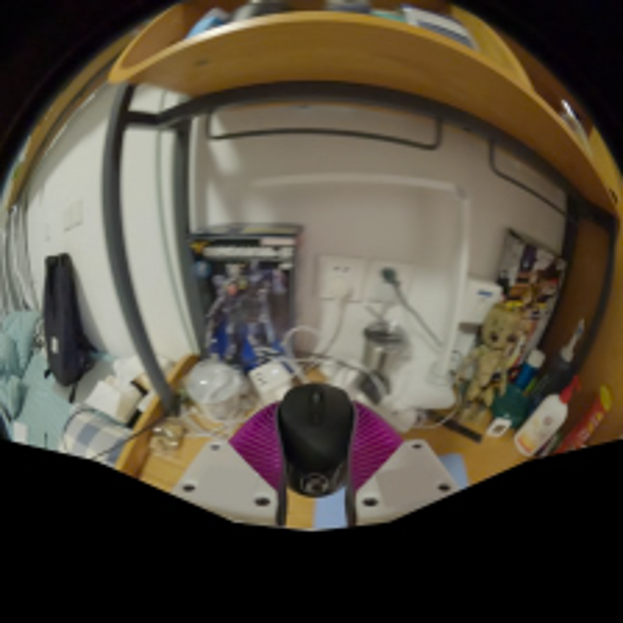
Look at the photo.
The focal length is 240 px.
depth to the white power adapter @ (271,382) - 42 cm
